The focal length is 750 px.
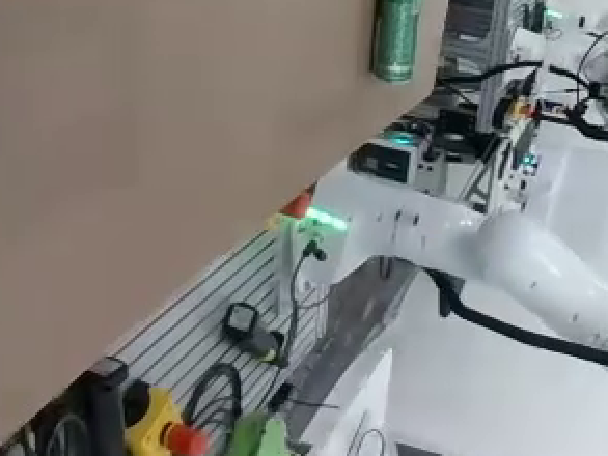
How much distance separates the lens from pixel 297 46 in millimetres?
716

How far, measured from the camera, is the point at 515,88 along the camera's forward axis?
2.940 metres

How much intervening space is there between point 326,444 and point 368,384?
0.188 metres

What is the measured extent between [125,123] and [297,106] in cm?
28.2

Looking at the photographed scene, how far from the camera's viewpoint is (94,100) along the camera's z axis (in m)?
0.467

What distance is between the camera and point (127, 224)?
0.544 m

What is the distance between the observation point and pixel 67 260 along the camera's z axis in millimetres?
489

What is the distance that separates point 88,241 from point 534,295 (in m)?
0.712

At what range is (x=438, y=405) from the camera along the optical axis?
4.136m

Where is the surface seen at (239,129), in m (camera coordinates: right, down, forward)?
(-0.058, -0.086, 0.659)

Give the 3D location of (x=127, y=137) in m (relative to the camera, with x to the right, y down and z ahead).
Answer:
(-0.124, -0.061, 0.513)

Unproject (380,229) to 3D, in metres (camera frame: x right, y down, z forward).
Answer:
(0.115, 0.002, 1.131)

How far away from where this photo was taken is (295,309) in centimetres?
124.6

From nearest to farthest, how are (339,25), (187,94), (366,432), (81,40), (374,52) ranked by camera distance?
(81,40) → (187,94) → (339,25) → (374,52) → (366,432)

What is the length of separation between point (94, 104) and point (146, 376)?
0.496 m

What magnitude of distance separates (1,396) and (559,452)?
12.442 feet

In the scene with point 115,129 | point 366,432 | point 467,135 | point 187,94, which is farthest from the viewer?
point 467,135

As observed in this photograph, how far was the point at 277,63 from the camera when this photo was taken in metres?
0.687

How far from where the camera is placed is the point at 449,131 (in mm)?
3081

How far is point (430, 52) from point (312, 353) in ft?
2.024

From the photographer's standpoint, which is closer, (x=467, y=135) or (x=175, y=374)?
(x=175, y=374)

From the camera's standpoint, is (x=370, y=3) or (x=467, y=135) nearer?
(x=370, y=3)

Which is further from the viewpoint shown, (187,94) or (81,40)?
(187,94)
